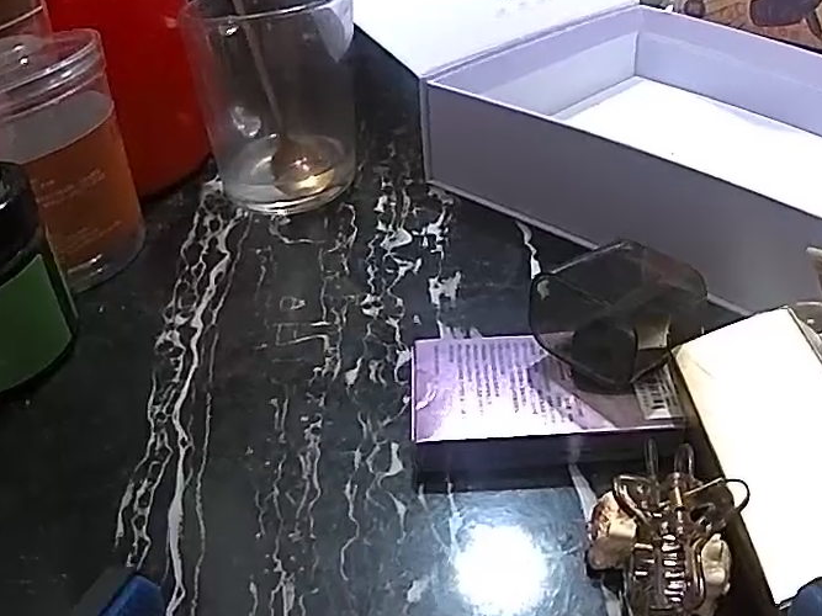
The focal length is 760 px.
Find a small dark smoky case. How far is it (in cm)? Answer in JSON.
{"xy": [615, 306], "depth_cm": 23.4}
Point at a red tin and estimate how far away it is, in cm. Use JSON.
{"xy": [122, 47], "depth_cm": 33.4}
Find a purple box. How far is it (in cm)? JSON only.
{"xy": [523, 404], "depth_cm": 24.9}
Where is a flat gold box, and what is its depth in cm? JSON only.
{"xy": [794, 453], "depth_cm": 19.7}
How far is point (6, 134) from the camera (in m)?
0.27
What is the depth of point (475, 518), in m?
0.23
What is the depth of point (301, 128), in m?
0.34
